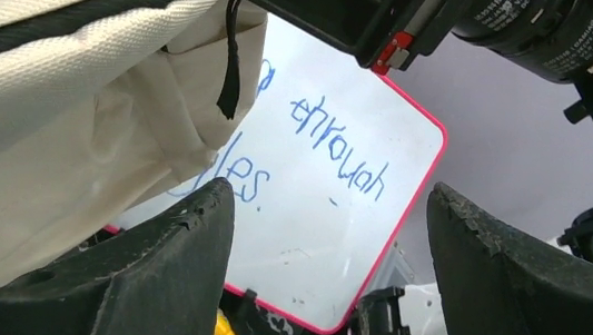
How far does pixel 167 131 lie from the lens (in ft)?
1.022

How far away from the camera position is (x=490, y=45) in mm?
212

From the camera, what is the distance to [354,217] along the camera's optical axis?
58.2 centimetres

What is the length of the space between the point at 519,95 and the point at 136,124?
0.580 metres

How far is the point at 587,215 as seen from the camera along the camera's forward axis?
17.89 inches

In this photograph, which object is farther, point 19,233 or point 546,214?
point 546,214

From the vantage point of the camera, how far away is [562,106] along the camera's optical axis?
0.656 metres

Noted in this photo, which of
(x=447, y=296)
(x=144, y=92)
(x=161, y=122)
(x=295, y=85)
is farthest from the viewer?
(x=295, y=85)

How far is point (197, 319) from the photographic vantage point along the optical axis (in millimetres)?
117

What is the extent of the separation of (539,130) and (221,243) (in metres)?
0.670

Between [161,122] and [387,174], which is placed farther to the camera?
[387,174]

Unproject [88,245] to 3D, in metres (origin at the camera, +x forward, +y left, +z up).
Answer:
(0.488, 0.200, -0.074)

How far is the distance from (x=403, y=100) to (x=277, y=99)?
0.161 metres

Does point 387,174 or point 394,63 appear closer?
point 394,63

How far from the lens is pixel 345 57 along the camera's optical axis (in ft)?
1.780

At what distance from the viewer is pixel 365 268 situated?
0.598 m

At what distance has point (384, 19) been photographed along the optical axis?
0.181m

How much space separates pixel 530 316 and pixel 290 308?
0.520m

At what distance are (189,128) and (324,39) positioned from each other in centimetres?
15.7

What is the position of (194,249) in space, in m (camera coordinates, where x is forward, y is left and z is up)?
(0.113, 0.023, -0.018)

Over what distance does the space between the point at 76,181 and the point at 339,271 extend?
0.396 m

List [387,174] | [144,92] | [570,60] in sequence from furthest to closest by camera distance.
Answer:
1. [387,174]
2. [144,92]
3. [570,60]

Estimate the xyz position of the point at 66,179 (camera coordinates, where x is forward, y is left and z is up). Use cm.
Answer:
(23.7, 10.8, -0.5)
